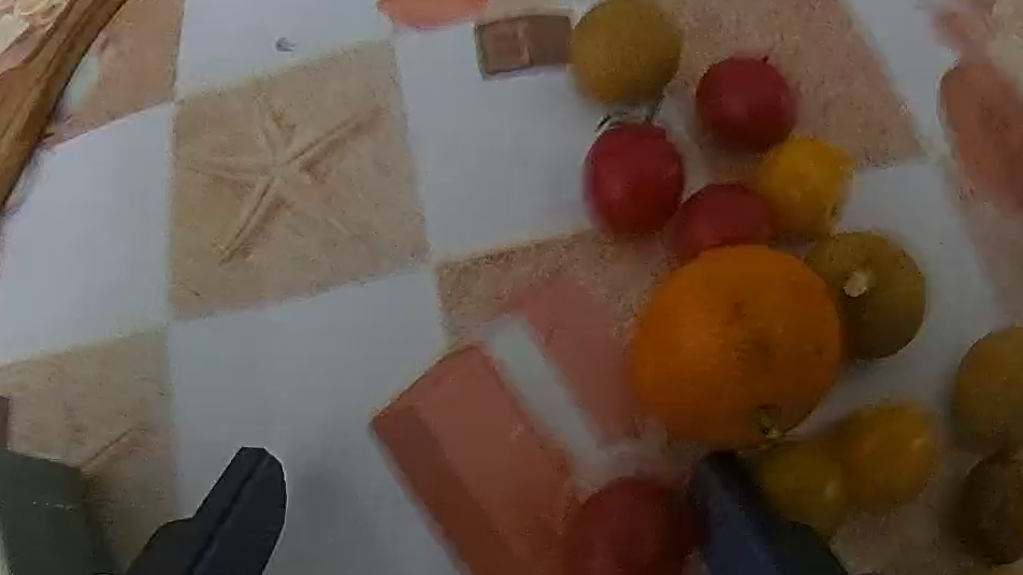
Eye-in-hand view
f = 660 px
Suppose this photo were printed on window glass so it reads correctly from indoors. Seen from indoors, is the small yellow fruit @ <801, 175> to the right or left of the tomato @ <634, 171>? Right
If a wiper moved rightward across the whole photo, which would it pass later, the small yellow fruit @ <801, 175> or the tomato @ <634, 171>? The small yellow fruit
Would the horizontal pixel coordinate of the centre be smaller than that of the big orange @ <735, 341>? Yes
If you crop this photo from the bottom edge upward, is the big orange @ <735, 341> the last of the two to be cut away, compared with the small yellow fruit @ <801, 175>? No
